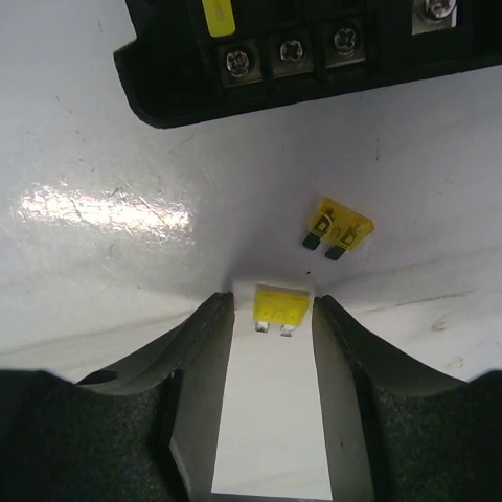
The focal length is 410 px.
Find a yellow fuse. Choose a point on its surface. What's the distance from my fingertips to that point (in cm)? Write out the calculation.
Where the fingertips would meet: at (264, 303), depth ≈ 14.9 cm
Yellow fuse: at (278, 305), depth ≈ 14.8 cm
Forward = object depth - fingertip depth = 14.8 - 14.9 = -0.1 cm
Right of the fingertips ≈ 0.5 cm
Down from the fingertips ≈ 0.1 cm
Straight-line distance = √(forward² + right² + down²) = √((-0.1)² + 0.5² + 0.1²) = 0.5 cm
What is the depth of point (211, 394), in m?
0.100
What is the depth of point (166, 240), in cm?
13.5
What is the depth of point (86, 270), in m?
0.141
